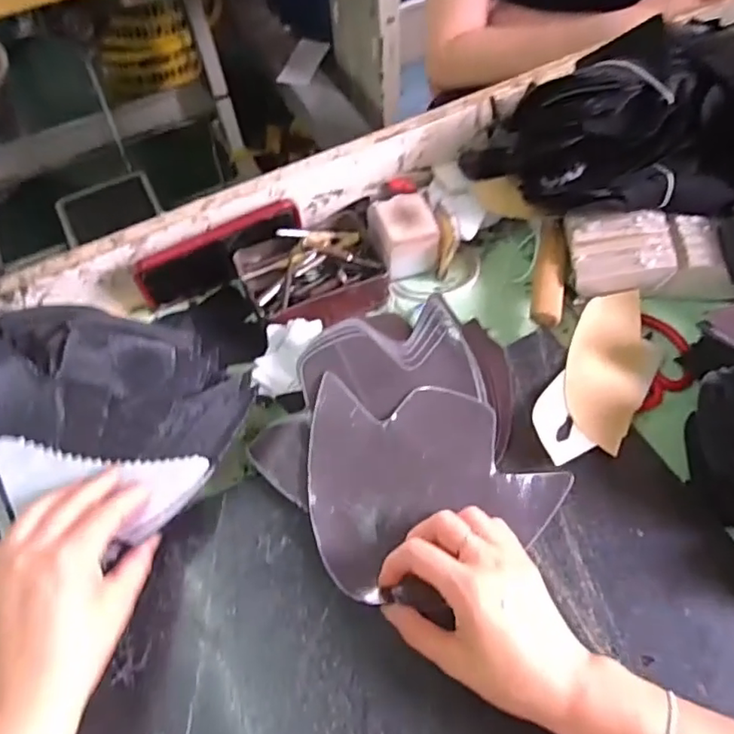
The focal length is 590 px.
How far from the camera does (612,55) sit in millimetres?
551

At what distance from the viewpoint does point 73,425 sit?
0.440m

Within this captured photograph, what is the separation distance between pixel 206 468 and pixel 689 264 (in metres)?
0.434

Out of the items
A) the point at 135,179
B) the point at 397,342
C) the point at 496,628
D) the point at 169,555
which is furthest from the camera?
the point at 135,179

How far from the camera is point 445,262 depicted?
565 millimetres

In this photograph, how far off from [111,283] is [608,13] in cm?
66.1

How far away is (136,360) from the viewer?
0.446m

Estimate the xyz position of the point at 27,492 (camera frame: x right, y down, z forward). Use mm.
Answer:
(-246, 91, 426)

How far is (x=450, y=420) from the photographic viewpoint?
0.458 meters

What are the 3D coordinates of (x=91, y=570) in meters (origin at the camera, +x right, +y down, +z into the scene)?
(-0.162, 0.120, 0.345)

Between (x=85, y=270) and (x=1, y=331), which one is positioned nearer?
(x=1, y=331)

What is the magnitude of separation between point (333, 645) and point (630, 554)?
0.218m

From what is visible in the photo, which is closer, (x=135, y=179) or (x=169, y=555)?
(x=169, y=555)

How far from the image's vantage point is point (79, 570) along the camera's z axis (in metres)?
0.339

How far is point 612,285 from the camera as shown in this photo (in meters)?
0.518

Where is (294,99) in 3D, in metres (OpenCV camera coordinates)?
(-0.219, -0.805, 1.764)

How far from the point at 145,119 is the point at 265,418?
1.679 m

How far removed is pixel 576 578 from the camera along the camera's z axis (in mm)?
409

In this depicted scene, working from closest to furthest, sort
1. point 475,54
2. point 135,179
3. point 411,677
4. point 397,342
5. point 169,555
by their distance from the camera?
point 411,677 < point 169,555 < point 397,342 < point 475,54 < point 135,179

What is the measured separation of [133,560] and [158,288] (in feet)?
0.839

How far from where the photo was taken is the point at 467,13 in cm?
79.1

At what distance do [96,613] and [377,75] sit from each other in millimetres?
1541

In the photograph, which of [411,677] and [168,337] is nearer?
[411,677]
